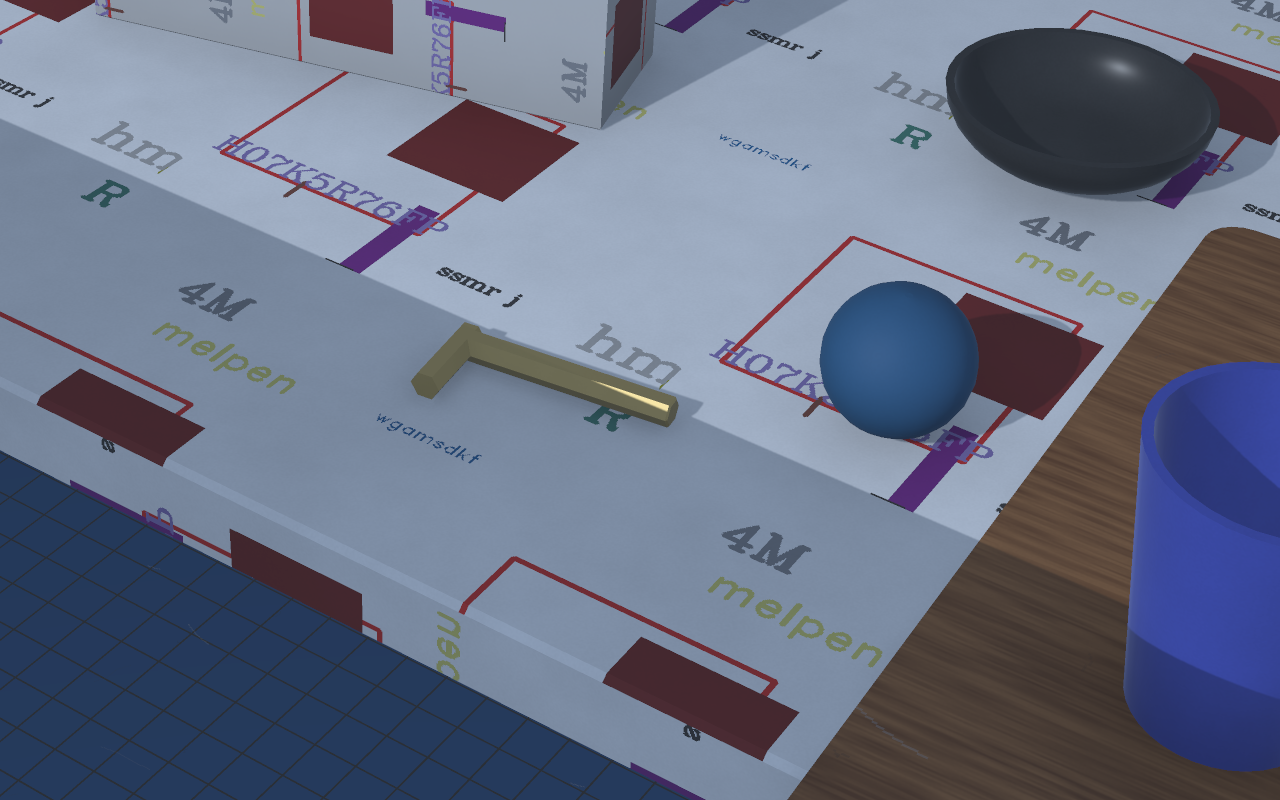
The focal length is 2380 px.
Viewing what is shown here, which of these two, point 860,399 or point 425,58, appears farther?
point 425,58

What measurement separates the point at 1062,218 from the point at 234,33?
30.0 centimetres

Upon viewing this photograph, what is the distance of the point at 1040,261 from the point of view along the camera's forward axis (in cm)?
77.4

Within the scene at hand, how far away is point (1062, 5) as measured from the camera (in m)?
0.92

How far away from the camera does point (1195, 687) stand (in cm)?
58.0

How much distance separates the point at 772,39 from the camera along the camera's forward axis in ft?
2.89

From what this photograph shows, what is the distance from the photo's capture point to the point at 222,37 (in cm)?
85.1

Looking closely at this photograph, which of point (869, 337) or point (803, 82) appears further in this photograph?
point (803, 82)

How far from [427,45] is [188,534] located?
0.737 ft

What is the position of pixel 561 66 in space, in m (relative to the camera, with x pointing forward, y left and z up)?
(0.811, 0.027, 0.114)

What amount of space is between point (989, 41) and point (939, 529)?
0.24 meters

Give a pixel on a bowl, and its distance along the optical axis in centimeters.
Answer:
[1080, 109], 84.4 centimeters

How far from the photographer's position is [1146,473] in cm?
56.4

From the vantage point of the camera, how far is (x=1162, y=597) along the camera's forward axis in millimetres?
573

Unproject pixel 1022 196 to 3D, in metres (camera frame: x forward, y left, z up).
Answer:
(0.804, -0.130, 0.069)

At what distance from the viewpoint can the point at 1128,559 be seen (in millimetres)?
658

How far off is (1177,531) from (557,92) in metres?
0.33
